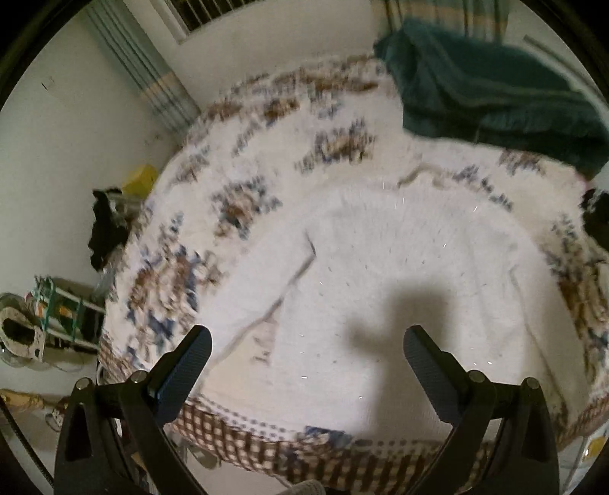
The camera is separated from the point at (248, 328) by 443 millimetres.
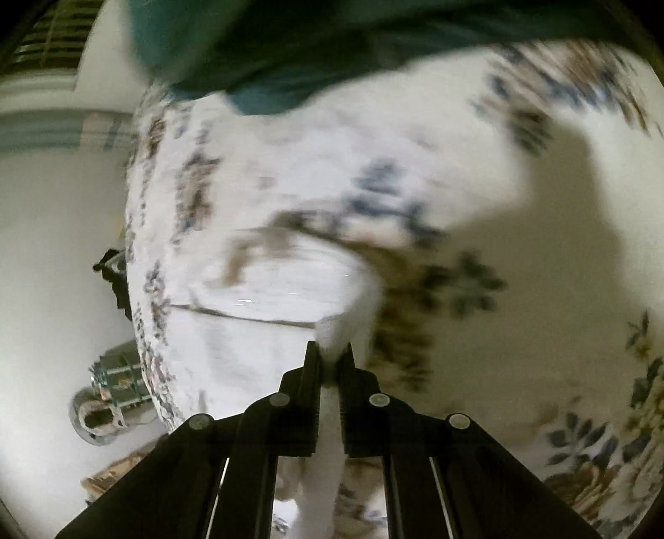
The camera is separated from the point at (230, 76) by 182 millimetres.
